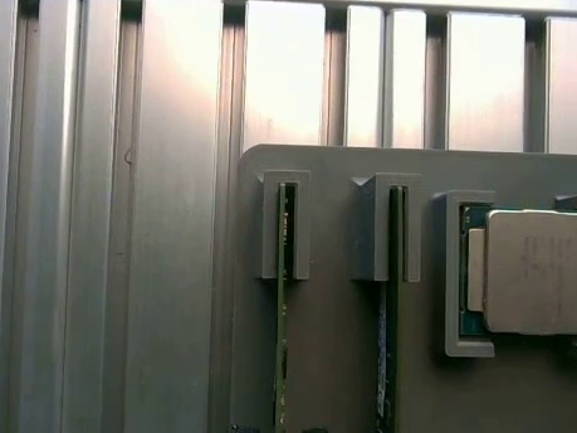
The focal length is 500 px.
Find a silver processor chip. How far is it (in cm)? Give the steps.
Location: (541, 272)
Edge pixels: (536, 334), (540, 210)
Size in the image = sqrt((540 - 536)^2 + (334 - 210)^2) = 124 px
Real size: about 4.2 cm
Distance = focal length * real size / size in the image = 500 * 4.2 / 124 = 16.9 cm
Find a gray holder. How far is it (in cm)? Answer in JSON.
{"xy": [333, 368], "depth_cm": 18.0}
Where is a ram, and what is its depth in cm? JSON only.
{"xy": [282, 292], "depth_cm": 15.6}
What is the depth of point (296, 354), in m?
0.180
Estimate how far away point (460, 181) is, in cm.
18.4
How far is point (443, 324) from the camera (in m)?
0.175
